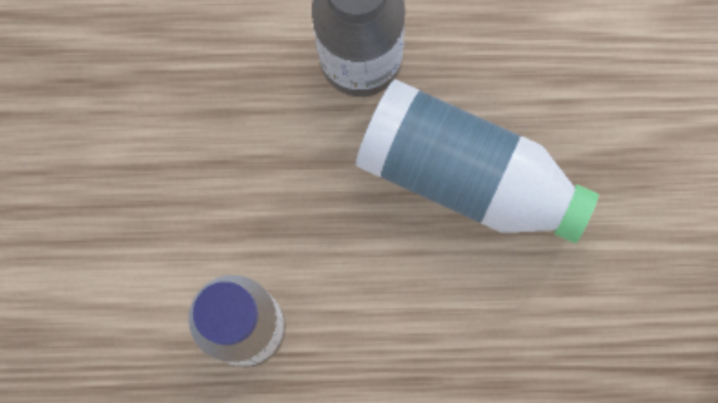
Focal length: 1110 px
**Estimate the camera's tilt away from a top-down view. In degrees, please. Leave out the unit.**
11

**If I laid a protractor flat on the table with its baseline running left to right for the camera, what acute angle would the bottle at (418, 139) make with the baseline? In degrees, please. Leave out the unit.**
25

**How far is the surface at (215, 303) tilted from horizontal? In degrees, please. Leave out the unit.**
0

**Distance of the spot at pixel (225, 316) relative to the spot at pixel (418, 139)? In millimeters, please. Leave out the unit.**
141

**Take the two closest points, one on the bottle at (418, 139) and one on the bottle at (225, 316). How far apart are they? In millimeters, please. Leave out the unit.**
85

